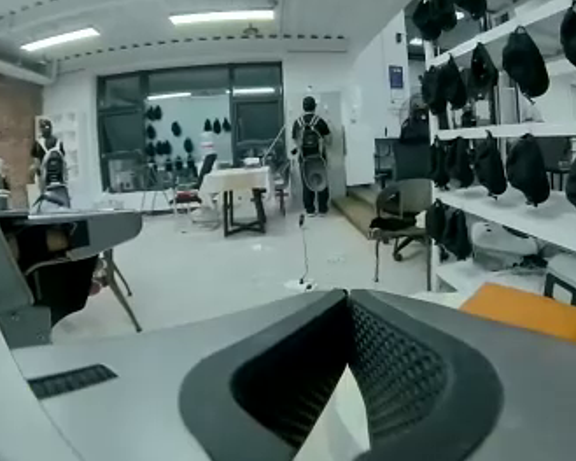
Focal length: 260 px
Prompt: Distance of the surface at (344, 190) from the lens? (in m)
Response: Depth: 4.03 m.

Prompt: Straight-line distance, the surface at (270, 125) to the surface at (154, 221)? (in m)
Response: Looks like 2.32 m.

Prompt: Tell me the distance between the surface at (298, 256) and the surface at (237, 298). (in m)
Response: Looks like 0.73 m.

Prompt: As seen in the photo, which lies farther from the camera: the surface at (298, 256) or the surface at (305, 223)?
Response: The surface at (305, 223), it's more distant.

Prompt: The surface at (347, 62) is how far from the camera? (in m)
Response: It's roughly 3.72 m from the lens.

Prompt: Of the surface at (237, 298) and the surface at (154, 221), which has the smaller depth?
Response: Should be the surface at (237, 298).

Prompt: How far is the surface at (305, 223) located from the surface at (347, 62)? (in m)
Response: Close to 2.81 m.

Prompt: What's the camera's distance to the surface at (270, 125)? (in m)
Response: About 4.21 m.

